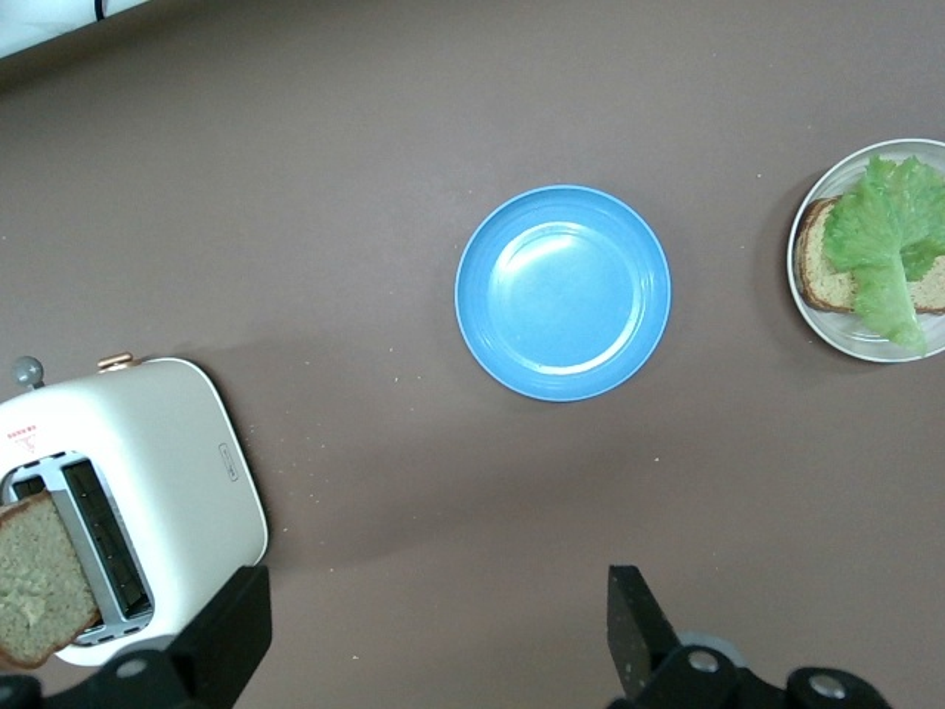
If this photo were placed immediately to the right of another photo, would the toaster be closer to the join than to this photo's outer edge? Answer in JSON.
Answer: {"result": "yes"}
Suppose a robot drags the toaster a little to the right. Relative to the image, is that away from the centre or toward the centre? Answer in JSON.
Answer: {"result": "toward the centre"}
